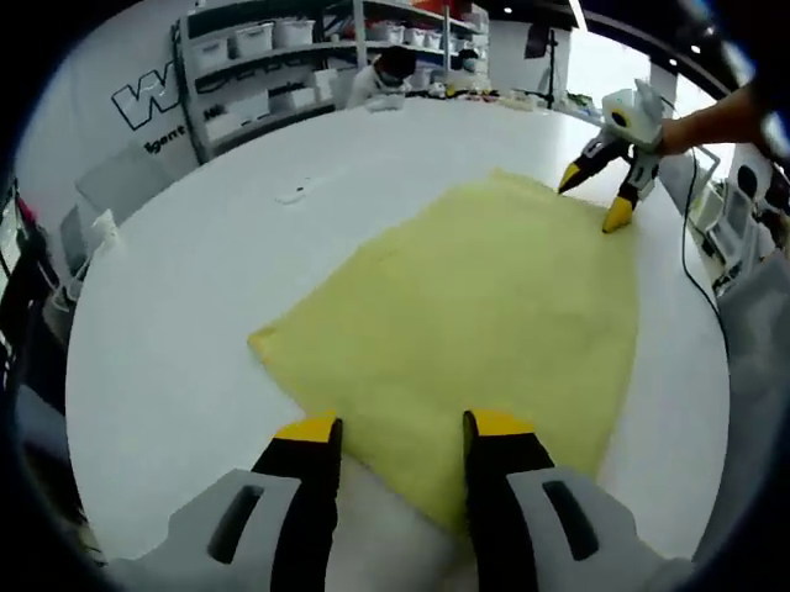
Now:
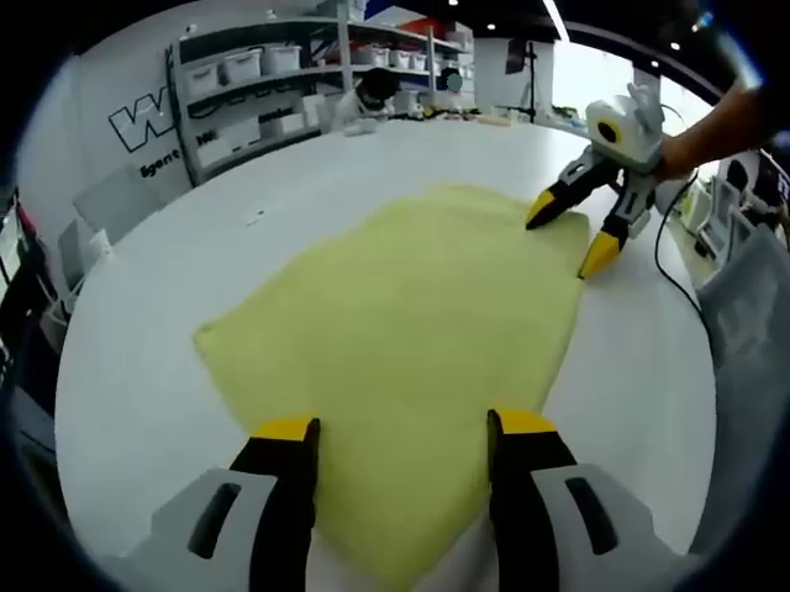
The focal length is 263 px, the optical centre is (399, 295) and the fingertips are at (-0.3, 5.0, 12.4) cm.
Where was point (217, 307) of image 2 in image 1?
[273, 307]
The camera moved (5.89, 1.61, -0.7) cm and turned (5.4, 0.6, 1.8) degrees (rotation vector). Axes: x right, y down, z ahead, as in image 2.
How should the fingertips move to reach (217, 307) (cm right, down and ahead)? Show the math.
Match in image 1: (273, 307)
Lens distortion: too large to triangulate
Depth by eye ≈ 19.3 cm
Right of the camera ≈ -16.2 cm
Down from the camera ≈ 1.1 cm
Offset = (right, down, depth) − fingertips = (-16.2, 1.1, 19.3) − (-0.3, 5.0, 12.4) = (-15.9, -3.9, 6.9) cm
Would closing now pinch that exact spot? no
